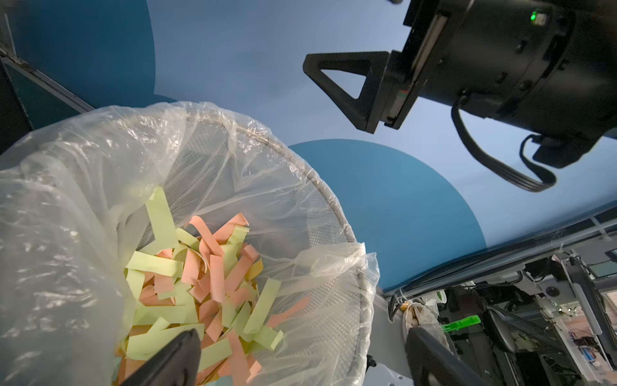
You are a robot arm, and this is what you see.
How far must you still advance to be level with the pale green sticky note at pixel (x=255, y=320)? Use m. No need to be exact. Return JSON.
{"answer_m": 0.12}

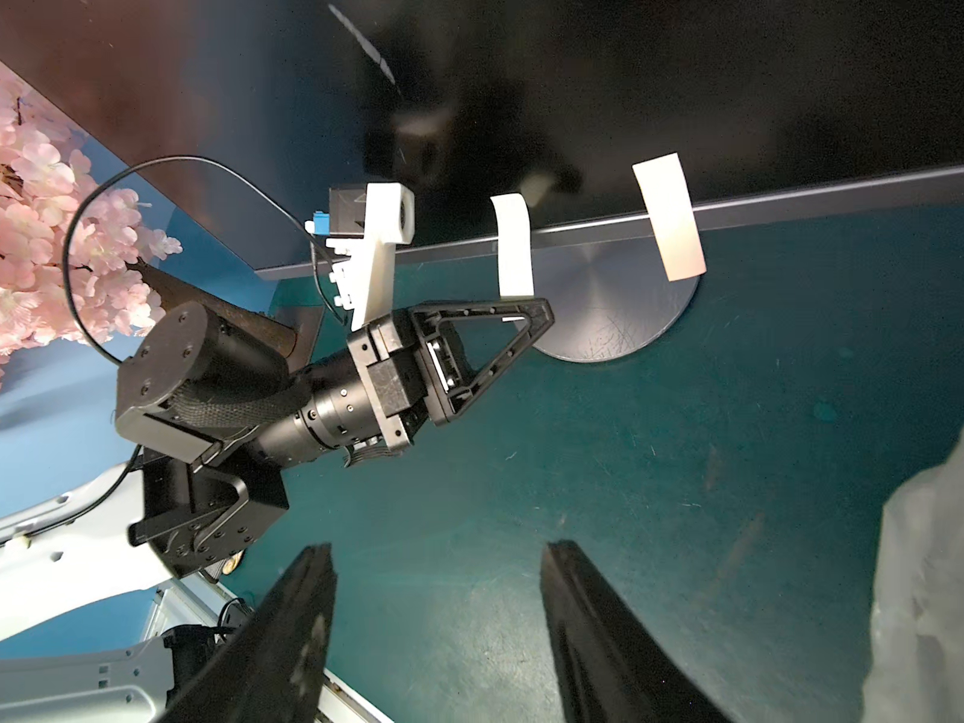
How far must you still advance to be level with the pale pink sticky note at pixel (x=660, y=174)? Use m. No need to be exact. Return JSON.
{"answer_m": 0.15}

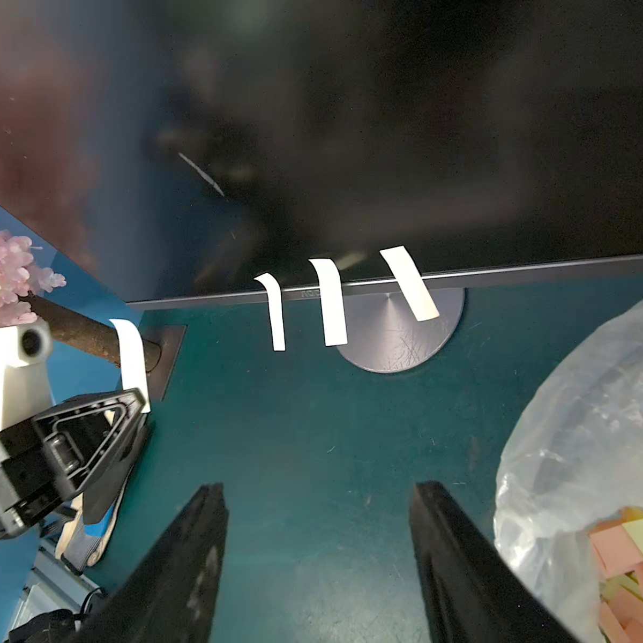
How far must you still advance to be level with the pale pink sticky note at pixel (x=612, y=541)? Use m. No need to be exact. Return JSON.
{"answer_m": 0.08}

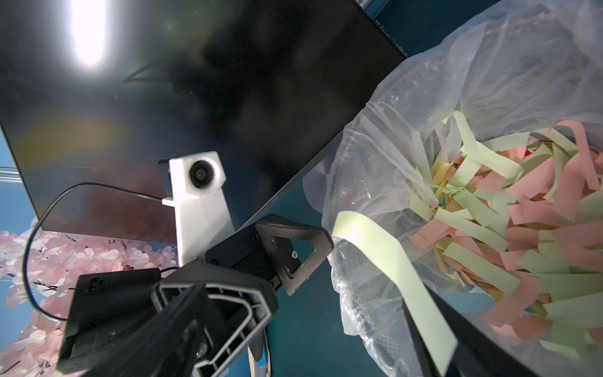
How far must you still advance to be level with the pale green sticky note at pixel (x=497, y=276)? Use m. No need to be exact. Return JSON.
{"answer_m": 0.11}

